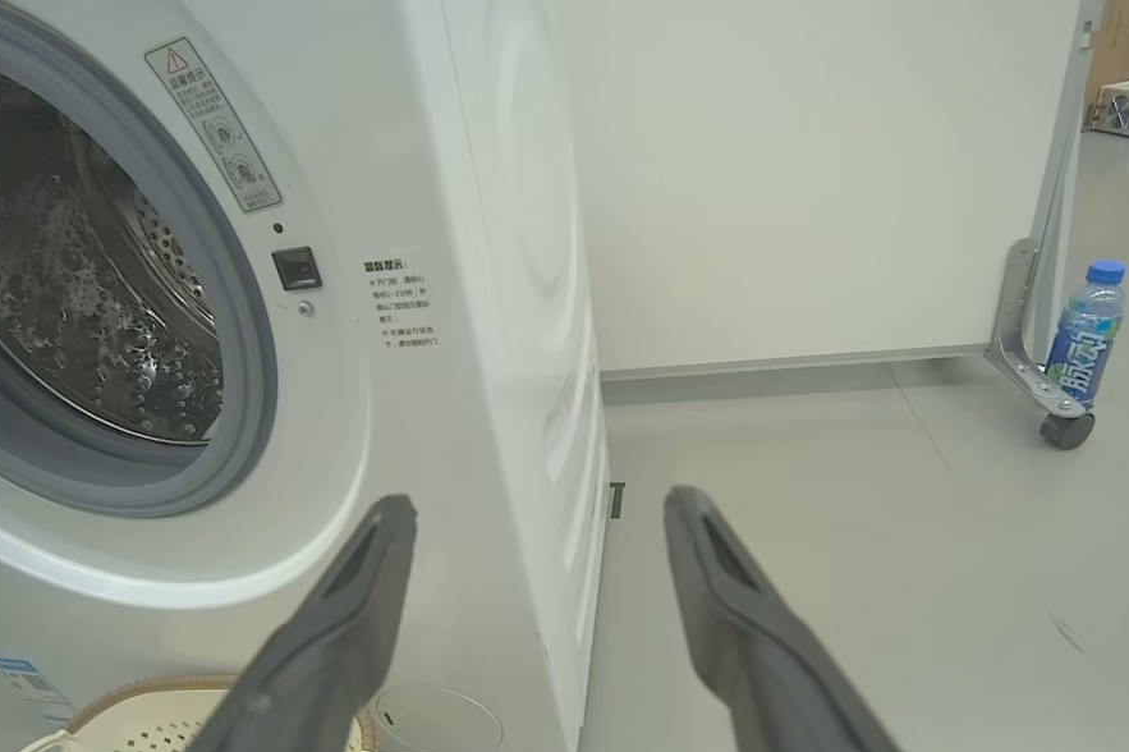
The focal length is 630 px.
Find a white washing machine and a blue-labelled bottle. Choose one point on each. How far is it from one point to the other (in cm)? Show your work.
White washing machine: pixel (302, 265), depth ≈ 32.9 cm
Blue-labelled bottle: pixel (1091, 316), depth ≈ 73.6 cm
Gap in the image plane ≈ 80.4 cm
Depth gap = 73.6 - 32.9 = 40.7 cm
Distance = sqrt(gap in the image plane^2 + depth gap^2) = sqrt(80.4^2 + 40.7^2) = 90.1 cm
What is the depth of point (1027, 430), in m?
0.812
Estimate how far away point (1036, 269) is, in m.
0.783
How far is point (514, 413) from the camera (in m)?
0.378
